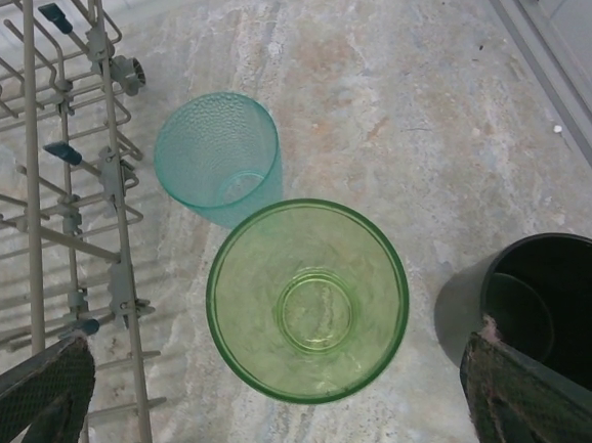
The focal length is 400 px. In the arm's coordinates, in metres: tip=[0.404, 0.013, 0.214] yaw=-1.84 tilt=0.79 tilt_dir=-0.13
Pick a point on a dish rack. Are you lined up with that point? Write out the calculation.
Dish rack: at (34, 167)
Spot straight below the gripper: (304, 351)
Gap right in the image ≈ -0.116 m
Gap up in the image ≈ 0.078 m
Image right, in the arm's axes = (cos(yaw), sin(yaw)) = (cos(-1.84), sin(-1.84)) = (-0.266, -0.964)
Image up, in the arm's axes = (-sin(yaw), cos(yaw)) = (0.964, -0.266)
Move = gap right * image right + gap up * image up = -0.116 * (-0.266, -0.964) + 0.078 * (0.964, -0.266) = (0.106, 0.091) m
Goal = tip + move = (0.404, 0.013) + (0.106, 0.091) = (0.510, 0.104) m
Distance to move = sqrt(0.106^2 + 0.091^2) = 0.140 m
Lined up (within 0.02 m)? 0.140 >= 0.02, so no
